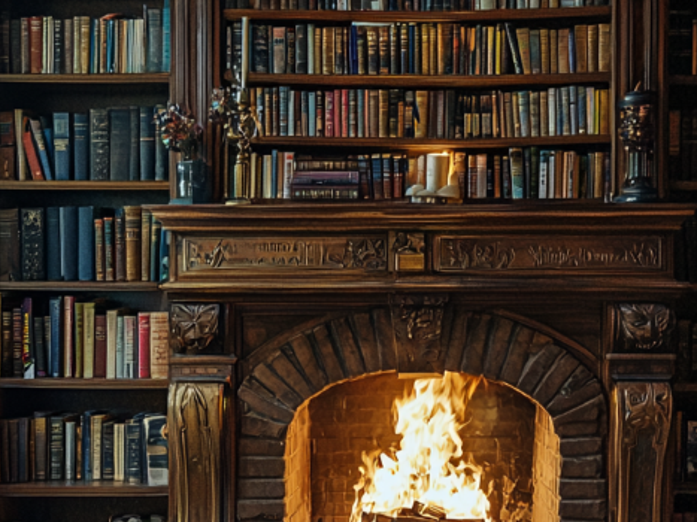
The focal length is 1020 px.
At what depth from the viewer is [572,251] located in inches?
136

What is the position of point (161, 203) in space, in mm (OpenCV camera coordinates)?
(-721, -220, 4038)

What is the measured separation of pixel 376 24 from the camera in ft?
12.5

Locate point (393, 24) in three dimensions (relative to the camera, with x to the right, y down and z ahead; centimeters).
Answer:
(17, -87, 381)

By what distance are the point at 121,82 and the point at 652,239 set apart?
2050 millimetres

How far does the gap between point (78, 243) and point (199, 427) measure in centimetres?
91

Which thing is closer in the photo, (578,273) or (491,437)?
(578,273)

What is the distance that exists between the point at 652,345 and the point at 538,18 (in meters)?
1.30

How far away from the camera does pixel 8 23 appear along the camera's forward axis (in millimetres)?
4010

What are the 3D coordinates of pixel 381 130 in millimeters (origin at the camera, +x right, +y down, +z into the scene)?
(126, -483, 3808)

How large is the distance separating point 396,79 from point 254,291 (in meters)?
0.96

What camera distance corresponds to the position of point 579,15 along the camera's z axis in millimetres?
3720

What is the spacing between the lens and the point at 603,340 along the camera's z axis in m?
3.54

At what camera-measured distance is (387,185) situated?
383 centimetres

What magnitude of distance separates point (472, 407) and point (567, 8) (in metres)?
1.60

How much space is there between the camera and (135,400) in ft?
13.6

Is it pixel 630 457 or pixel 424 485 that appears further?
pixel 424 485

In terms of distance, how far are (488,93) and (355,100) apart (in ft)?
1.67

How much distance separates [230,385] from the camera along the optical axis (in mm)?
3601

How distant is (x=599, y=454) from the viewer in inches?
139
